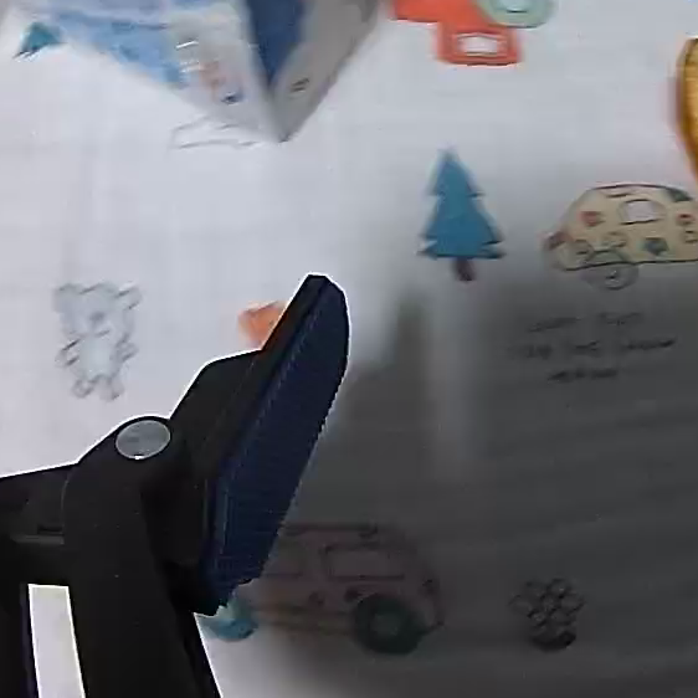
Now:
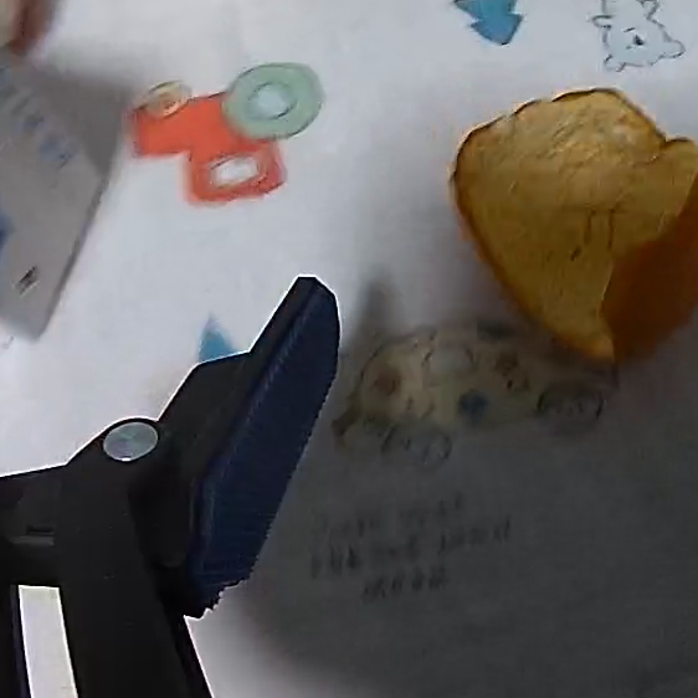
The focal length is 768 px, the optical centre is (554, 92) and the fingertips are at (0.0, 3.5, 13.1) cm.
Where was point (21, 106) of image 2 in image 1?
out of view
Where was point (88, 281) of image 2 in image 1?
[340, 105]
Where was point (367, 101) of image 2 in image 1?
[590, 16]
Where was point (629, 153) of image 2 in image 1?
out of view
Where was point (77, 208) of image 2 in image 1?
[342, 44]
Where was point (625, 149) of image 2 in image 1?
out of view
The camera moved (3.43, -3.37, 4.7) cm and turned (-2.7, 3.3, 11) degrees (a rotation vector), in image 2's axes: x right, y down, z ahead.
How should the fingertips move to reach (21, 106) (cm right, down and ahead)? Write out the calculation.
In image 1: out of view, so can't triangulate
Estimated depth ≈ 11.4 cm
Right of the camera ≈ -9.6 cm
Down from the camera ≈ 0.2 cm
Offset = (right, down, depth) - fingertips = (-9.6, 0.2, 11.4) - (0.0, 3.5, 13.1) = (-9.6, -3.3, -1.7) cm
If I closed now, would that point be between the fingertips? no
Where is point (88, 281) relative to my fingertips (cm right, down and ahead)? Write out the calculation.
In image 1: (340, 105)
Lens distortion: too large to triangulate
Estimated depth ≈ 13.5 cm
Right of the camera ≈ -9.7 cm
Down from the camera ≈ 3.9 cm
Offset = (right, down, depth) - fingertips = (-9.7, 3.9, 13.5) - (0.0, 3.5, 13.1) = (-9.7, 0.4, 0.4) cm
If I closed now, would that point be between the fingertips? no
